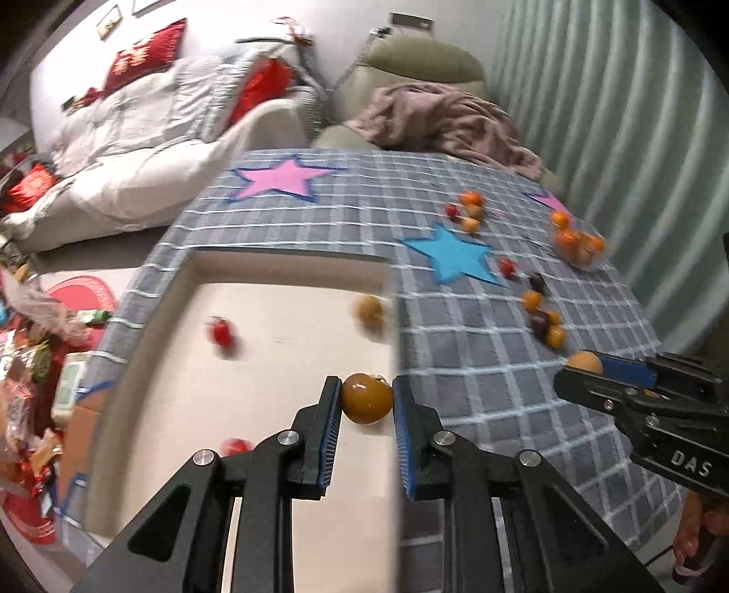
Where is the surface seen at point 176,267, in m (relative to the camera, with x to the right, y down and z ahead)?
(-0.228, -0.054, 0.275)

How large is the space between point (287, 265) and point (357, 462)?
18.6 cm

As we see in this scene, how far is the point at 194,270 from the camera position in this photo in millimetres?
251

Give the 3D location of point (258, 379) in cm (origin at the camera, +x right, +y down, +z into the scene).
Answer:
(-8.3, 5.1, 19.8)

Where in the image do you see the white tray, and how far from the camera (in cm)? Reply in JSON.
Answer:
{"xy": [292, 365], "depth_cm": 20.9}

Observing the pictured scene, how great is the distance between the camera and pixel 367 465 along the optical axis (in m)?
0.165

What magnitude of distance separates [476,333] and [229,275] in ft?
0.828

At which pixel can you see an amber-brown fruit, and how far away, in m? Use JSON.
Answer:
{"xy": [367, 398], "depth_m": 0.108}

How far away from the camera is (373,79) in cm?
101.6

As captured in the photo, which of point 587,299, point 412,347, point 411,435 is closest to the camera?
point 411,435

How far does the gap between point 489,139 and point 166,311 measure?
1034 millimetres

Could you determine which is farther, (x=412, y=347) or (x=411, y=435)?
(x=412, y=347)

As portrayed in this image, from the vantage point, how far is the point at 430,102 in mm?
765

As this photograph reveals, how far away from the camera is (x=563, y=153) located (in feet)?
2.673

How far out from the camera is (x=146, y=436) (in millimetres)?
150

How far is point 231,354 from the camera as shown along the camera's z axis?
0.686 ft

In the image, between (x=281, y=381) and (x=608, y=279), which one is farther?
(x=608, y=279)

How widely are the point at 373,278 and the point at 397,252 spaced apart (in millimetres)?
67

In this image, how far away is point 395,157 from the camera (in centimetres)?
55.3
